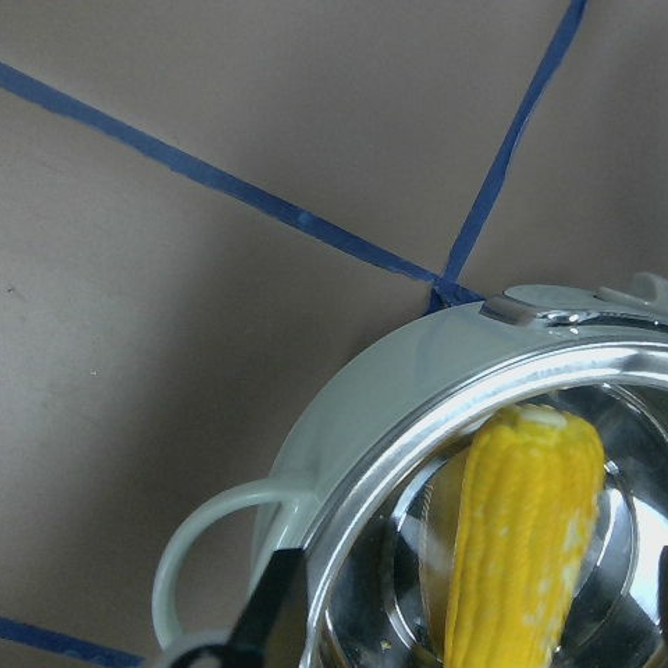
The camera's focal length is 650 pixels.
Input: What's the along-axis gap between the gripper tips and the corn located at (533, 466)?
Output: Roughly 8.4 cm.
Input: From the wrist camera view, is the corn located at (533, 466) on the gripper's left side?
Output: No.
